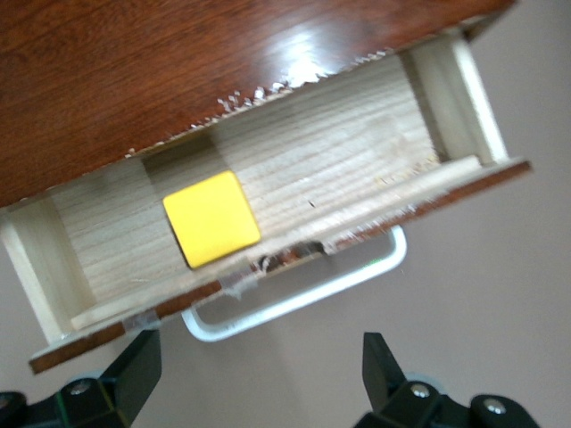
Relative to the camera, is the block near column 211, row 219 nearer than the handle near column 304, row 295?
yes
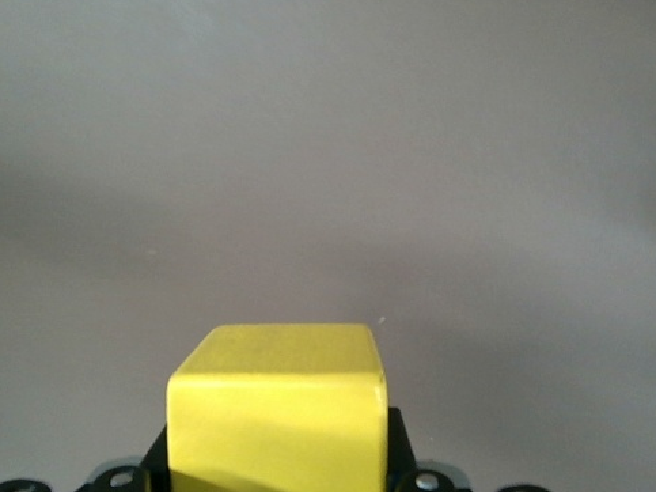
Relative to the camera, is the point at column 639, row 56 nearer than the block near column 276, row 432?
no
